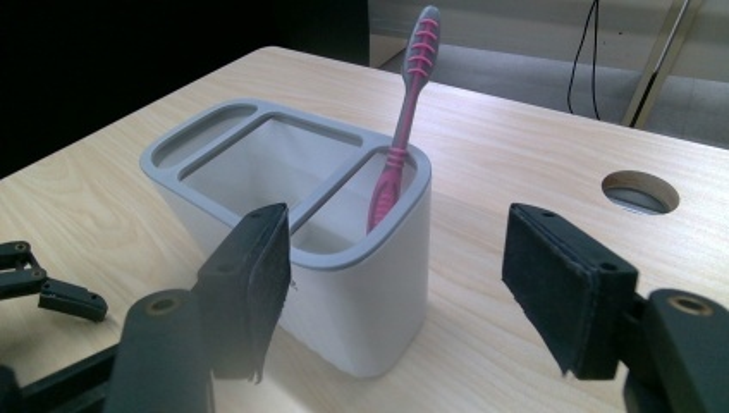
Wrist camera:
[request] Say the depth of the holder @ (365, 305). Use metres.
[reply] The camera sees the holder @ (365, 305) at a depth of 0.153 metres.
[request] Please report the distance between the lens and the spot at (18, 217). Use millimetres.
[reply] The spot at (18, 217) has a depth from the camera of 363 millimetres.
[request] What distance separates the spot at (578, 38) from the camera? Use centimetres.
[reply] The range from the camera to the spot at (578, 38) is 123.4 centimetres.
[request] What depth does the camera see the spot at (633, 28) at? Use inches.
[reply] The spot at (633, 28) is at a depth of 44.9 inches.
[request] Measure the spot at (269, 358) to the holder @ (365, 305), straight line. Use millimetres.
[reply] A string stretched from the spot at (269, 358) to the holder @ (365, 305) would measure 106 millimetres.
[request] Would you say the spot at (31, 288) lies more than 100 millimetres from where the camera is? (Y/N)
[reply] Y
